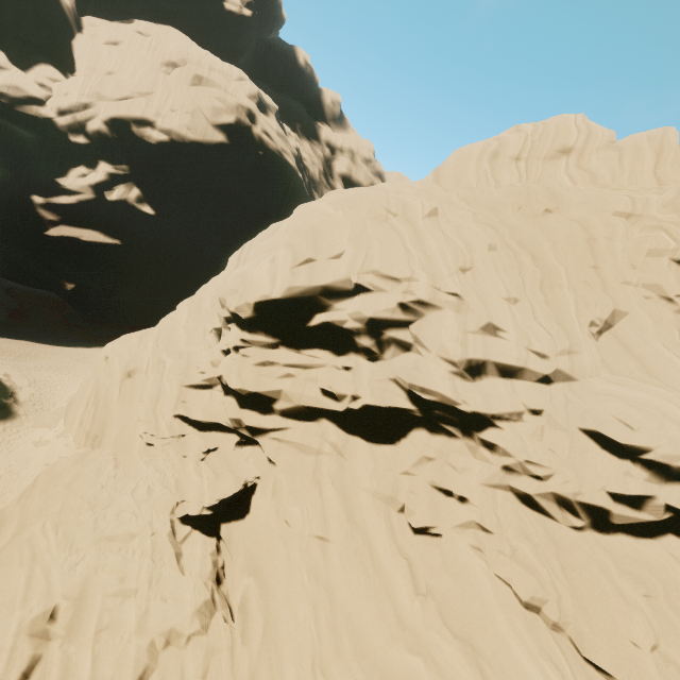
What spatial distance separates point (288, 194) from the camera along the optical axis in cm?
5722

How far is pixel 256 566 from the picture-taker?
1357cm

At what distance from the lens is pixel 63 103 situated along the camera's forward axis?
1603 inches

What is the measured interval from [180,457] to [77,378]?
21371 millimetres

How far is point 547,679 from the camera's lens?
33.3ft

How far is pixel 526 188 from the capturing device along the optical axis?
65.9 feet

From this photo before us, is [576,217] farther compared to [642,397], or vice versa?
[576,217]

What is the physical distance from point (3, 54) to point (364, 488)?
61.8 m

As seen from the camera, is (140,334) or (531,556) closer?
(531,556)

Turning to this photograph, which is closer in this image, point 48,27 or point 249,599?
point 249,599

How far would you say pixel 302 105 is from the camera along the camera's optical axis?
7450 centimetres

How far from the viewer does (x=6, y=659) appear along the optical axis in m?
9.18

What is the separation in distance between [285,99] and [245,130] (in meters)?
28.3

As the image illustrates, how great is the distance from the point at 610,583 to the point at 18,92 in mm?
64681

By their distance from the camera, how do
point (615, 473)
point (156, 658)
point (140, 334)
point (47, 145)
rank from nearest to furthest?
point (156, 658)
point (615, 473)
point (140, 334)
point (47, 145)

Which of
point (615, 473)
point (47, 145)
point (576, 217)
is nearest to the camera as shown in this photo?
point (615, 473)

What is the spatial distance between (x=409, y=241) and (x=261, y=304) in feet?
24.4

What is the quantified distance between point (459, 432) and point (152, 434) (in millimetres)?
16470

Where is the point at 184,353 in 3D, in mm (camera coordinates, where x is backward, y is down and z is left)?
(-23281, 909, 10658)

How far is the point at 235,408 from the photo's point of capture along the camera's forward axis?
58.5ft

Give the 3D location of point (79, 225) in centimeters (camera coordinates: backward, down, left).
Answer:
(-4312, -1449, 3308)

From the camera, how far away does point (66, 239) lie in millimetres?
42375

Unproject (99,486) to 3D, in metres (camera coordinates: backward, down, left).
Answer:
(-14.93, 6.42, 10.57)
